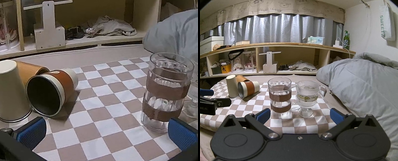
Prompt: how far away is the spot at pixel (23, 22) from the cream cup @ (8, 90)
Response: It's about 62cm.

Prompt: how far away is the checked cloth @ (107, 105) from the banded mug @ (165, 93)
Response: It's about 15cm.

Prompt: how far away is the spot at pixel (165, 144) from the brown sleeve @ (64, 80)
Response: It's about 22cm.

